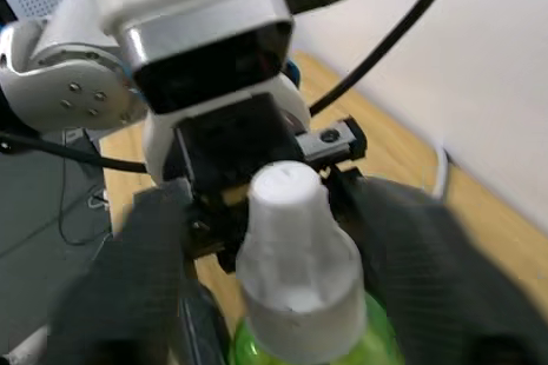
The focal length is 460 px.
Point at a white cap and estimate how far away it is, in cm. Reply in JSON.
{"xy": [297, 264], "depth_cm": 9.7}
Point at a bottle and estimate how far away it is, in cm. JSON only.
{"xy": [315, 358], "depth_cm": 10.5}
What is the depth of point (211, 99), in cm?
14.0
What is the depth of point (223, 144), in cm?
14.0
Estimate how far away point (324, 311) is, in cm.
9.9
